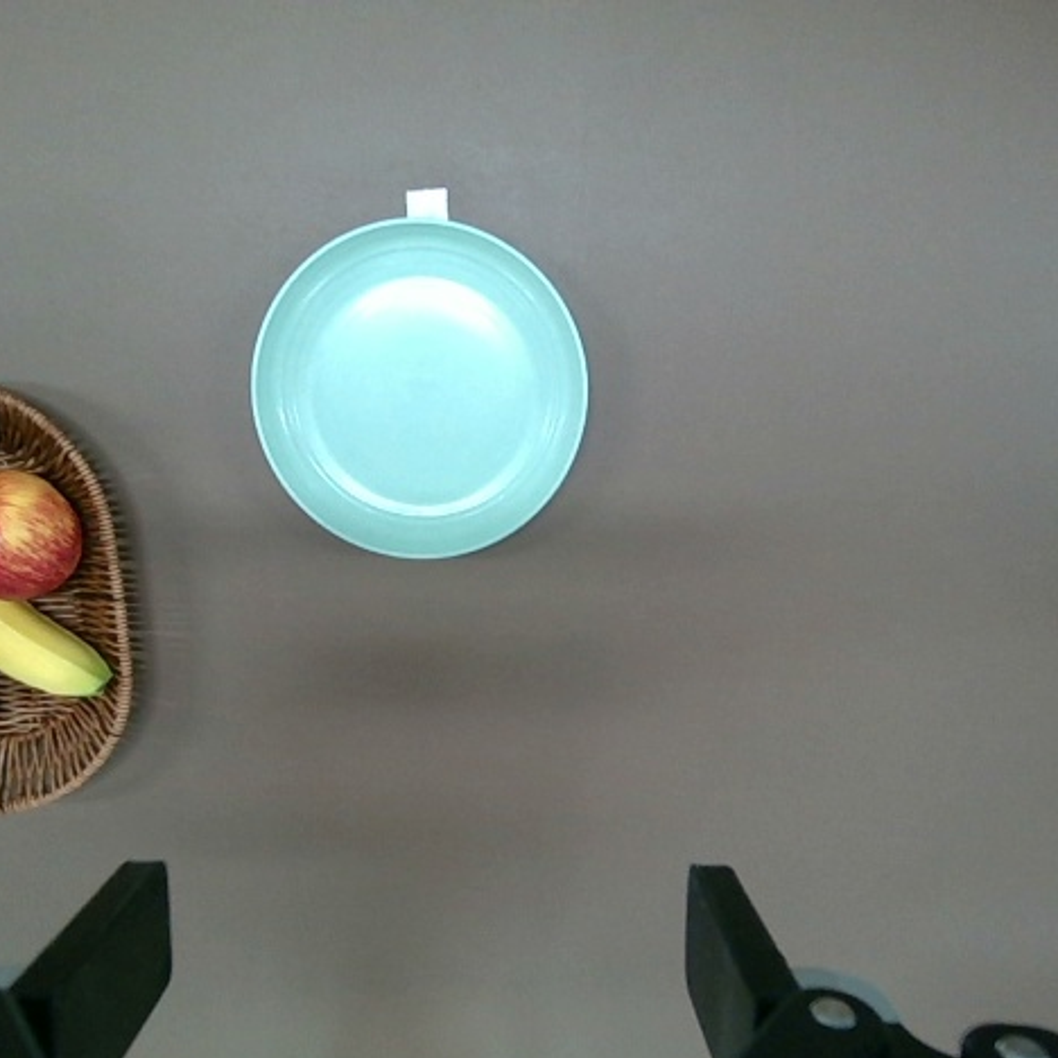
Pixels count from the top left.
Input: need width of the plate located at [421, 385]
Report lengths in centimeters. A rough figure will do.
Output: 20 cm or so.
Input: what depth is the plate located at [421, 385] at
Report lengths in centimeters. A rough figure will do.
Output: I'd estimate 53 cm.
